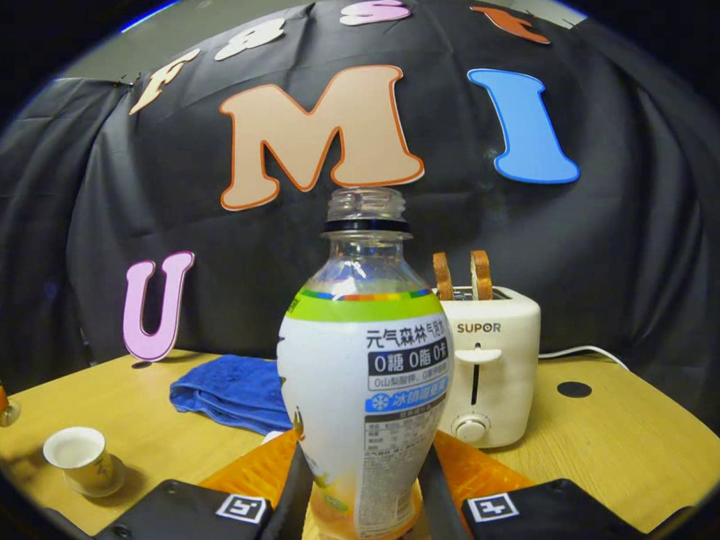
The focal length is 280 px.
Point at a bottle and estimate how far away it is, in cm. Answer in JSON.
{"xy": [366, 349], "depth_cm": 7.5}
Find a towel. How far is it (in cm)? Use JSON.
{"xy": [229, 389], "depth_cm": 38.4}
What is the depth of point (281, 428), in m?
0.32
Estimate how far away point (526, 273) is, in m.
0.45
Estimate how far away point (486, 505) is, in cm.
6.1
